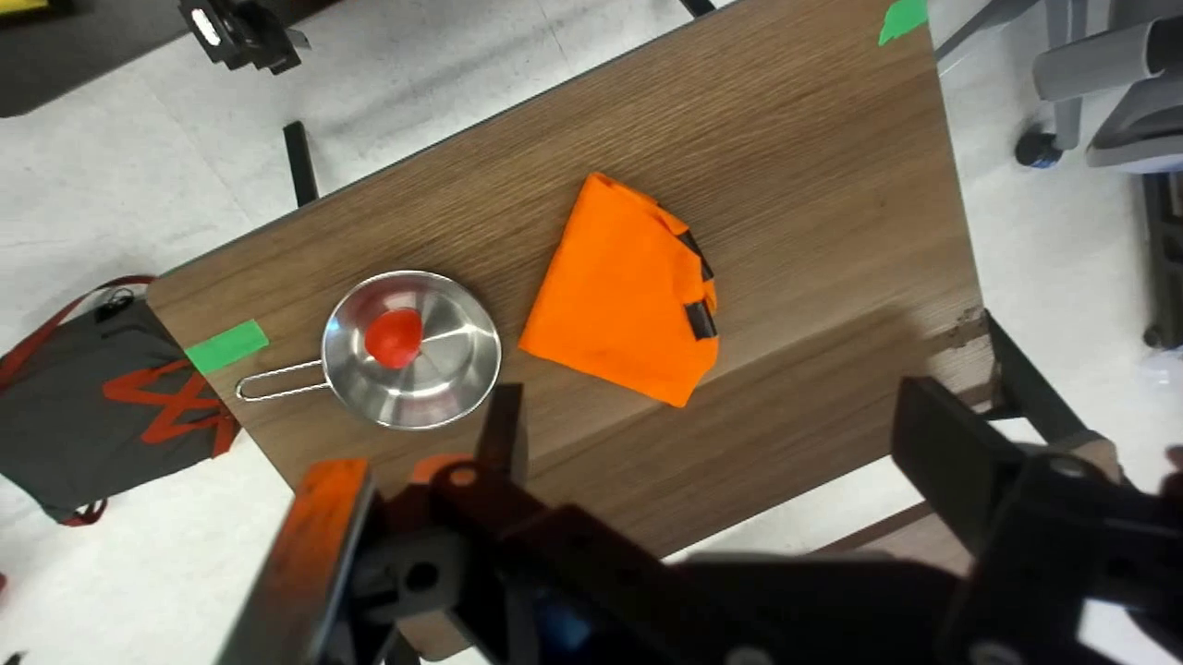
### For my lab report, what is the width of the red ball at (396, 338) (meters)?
The red ball at (396, 338) is roughly 0.043 m across.

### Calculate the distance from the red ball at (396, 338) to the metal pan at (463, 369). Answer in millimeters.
Between the red ball at (396, 338) and the metal pan at (463, 369), the distance is 72 mm.

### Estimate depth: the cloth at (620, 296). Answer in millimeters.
In this image, the depth of the cloth at (620, 296) is roughly 564 mm.

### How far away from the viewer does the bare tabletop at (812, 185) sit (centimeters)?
Relative to the camera, the bare tabletop at (812, 185) sits at a depth of 56.0 cm.

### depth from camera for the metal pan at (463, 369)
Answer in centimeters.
The camera sees the metal pan at (463, 369) at a depth of 57.1 cm.

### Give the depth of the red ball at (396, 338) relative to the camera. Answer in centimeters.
The distance between the lens and the red ball at (396, 338) is 51.8 cm.

